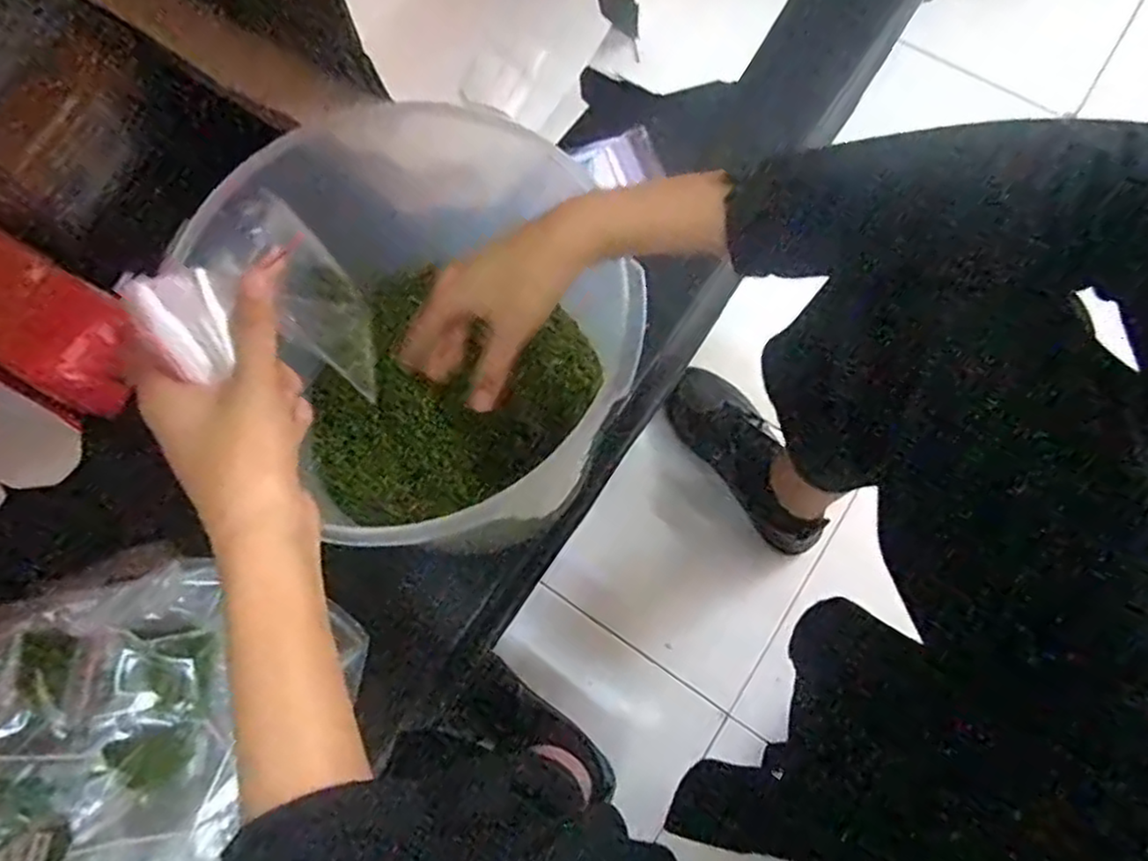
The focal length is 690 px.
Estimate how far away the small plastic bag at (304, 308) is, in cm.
33.5
